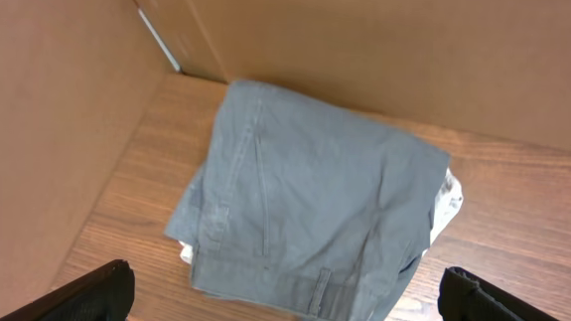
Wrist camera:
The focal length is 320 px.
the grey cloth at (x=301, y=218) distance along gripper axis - 9 inches.
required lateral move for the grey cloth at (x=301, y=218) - Right.
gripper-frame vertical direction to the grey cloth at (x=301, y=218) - Down.
